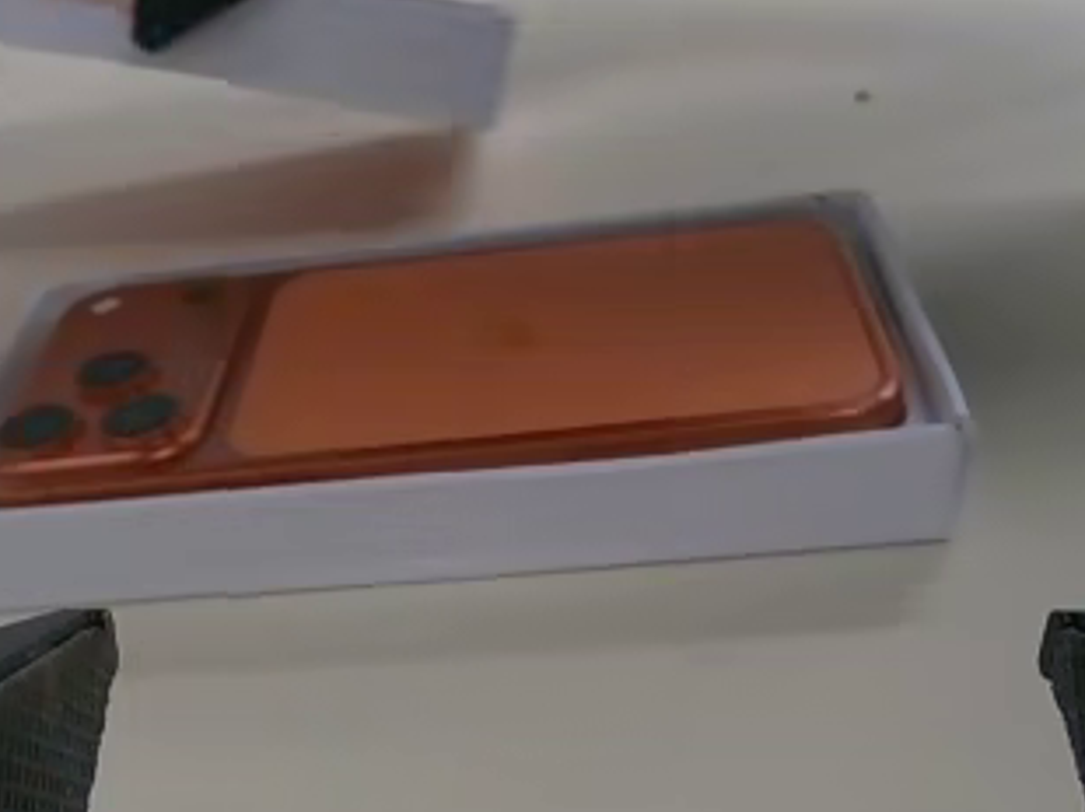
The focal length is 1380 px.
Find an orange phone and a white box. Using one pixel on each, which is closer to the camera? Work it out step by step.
Orange phone: pixel (558, 320), depth ≈ 25.2 cm
White box: pixel (883, 484), depth ≈ 21.3 cm
Comparison: 21.3 < 25.2
Answer: white box
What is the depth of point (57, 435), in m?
0.237
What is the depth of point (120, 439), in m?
0.233
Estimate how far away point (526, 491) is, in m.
0.218
